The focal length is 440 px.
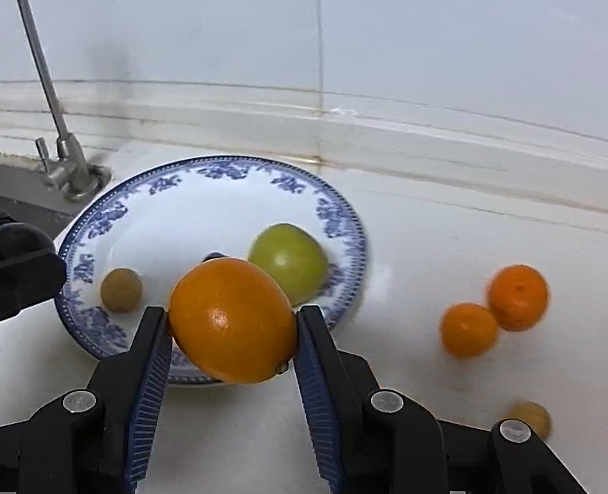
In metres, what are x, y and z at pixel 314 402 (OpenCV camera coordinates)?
(0.003, 0.035, 0.096)

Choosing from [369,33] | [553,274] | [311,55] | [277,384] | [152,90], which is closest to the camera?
[277,384]

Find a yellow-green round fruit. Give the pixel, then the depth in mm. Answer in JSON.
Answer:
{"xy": [288, 262], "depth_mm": 249}

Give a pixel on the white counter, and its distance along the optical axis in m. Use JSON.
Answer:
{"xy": [440, 223], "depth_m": 0.333}

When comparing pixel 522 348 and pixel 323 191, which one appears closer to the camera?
pixel 522 348

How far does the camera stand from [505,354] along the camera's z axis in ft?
0.816

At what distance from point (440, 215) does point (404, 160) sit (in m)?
0.061

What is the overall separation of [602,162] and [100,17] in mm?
487

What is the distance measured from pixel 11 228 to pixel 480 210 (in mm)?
328

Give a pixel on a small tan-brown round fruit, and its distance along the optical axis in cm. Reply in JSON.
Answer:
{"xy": [122, 289], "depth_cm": 25.7}

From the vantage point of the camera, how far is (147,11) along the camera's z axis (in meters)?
0.343

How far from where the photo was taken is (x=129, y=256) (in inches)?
11.87

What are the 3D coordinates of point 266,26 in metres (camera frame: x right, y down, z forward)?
(-0.026, -0.181, 0.331)

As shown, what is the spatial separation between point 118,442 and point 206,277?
0.053m

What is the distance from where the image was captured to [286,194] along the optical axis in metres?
0.347

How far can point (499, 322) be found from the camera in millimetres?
255

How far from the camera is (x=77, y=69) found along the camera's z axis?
1.334 ft

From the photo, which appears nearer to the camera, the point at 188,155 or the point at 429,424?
the point at 429,424

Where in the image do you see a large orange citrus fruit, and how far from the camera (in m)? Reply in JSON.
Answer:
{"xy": [234, 330], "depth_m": 0.106}

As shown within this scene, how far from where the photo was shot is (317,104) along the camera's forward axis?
1.216 feet

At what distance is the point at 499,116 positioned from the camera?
1.085 feet
